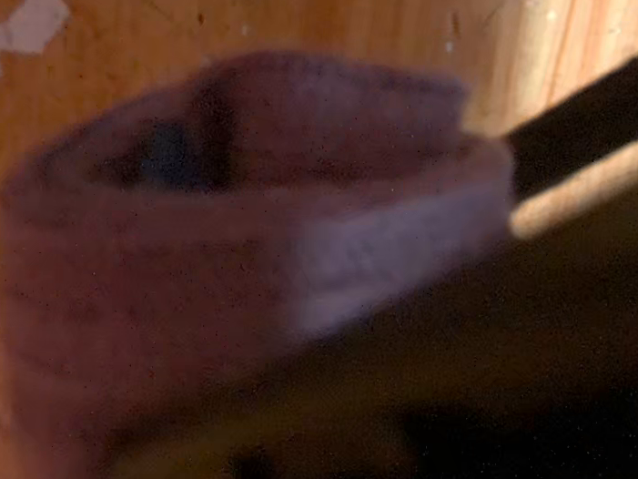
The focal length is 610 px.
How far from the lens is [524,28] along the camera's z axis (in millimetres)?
121

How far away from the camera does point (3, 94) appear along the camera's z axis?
8.0cm

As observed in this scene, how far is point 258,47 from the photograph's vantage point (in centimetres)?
9.6

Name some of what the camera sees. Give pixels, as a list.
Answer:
- purple sock [215, 270]

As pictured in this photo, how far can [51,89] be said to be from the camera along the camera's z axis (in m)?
0.083

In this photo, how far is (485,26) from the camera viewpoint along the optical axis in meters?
0.116

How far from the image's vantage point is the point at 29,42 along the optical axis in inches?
3.13
